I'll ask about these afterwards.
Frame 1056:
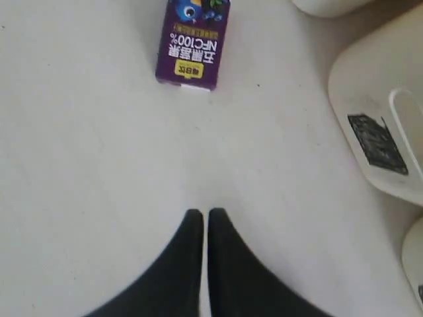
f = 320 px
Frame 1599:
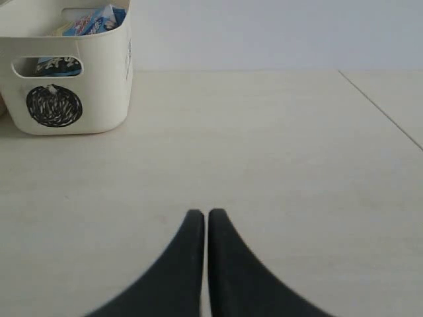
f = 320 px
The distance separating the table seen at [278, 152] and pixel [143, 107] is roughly 236 millimetres.
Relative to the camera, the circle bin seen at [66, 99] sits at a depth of 424 millimetres.
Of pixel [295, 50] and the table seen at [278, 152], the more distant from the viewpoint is pixel [295, 50].
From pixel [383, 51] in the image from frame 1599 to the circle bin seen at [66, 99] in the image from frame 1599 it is 605 millimetres.
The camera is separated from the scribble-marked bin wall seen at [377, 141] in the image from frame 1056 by 264 millimetres.
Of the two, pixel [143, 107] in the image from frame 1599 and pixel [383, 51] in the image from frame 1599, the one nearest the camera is pixel [143, 107] in the image from frame 1599.
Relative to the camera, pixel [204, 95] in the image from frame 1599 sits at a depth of 579 millimetres.
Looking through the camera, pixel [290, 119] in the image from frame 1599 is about 515 millimetres away.
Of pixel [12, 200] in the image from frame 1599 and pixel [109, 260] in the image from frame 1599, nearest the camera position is pixel [109, 260] in the image from frame 1599.
